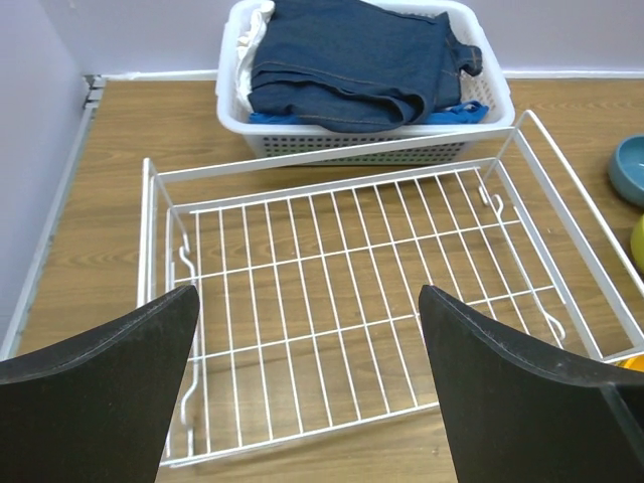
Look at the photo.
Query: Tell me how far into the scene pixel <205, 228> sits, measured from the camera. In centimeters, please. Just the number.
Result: 48.5
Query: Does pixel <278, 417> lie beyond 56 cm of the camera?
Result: nope
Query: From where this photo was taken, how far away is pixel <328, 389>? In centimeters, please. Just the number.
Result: 39.9
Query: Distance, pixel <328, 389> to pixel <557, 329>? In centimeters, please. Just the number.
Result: 26.7
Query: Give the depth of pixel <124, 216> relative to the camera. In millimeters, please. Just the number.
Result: 493
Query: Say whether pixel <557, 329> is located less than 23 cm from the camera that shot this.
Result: nope
